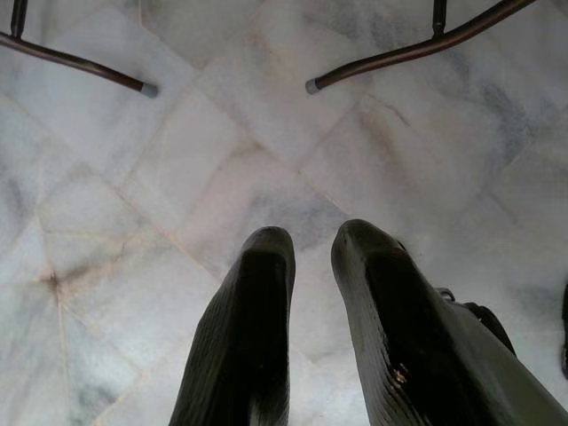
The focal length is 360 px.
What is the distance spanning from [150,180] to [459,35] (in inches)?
22.25

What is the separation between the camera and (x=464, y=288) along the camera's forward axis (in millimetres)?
612

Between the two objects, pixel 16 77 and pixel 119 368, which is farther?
pixel 16 77

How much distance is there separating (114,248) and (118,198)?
0.096m

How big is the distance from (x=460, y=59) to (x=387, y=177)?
25.4 centimetres

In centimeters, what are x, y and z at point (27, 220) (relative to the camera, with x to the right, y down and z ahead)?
(-52.6, 1.5, 71.4)

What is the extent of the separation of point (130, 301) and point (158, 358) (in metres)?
0.117

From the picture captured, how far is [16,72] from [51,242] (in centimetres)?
39.8

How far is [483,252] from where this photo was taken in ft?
2.019

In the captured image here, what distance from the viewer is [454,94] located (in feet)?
2.109

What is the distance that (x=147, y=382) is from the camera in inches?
25.96

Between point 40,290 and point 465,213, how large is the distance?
2.666ft

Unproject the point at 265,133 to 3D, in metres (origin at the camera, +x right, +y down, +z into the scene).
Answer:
(-0.043, -0.148, 0.669)

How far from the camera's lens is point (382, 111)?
25.64 inches

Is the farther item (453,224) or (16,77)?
(16,77)

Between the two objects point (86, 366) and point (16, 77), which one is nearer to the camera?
point (86, 366)

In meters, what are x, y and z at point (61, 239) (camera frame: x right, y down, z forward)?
(-0.448, 0.051, 0.702)

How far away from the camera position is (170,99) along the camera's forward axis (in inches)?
27.52

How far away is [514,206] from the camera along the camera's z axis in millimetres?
618

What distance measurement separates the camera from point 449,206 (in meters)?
0.628

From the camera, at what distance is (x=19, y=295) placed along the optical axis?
0.701 m
